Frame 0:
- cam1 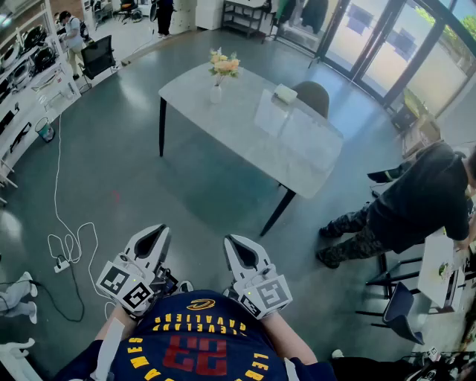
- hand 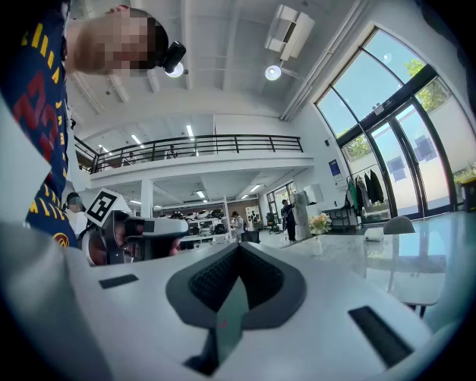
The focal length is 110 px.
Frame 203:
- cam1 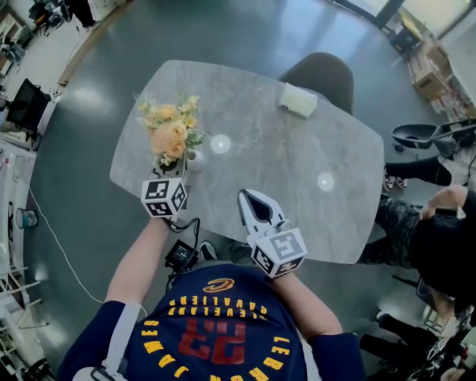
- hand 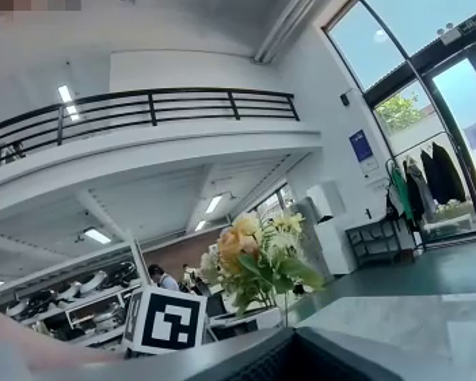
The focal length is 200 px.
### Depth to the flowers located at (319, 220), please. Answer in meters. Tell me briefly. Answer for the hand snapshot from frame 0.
About 0.71 m from the camera.

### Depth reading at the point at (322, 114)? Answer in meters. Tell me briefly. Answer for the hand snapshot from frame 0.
Looks like 3.13 m.

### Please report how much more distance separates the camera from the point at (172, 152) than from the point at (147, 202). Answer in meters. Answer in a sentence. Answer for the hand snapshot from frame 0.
I'd say 0.95 m.

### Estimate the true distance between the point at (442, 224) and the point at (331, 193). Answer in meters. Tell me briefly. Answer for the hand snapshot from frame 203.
roughly 2.01 m

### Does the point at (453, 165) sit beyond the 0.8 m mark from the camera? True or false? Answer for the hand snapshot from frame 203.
True

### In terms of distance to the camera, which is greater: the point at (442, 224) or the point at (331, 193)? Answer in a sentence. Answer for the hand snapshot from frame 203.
The point at (331, 193), it's more distant.

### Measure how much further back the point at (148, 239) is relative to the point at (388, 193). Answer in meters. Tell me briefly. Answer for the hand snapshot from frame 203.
Looks like 3.91 m.

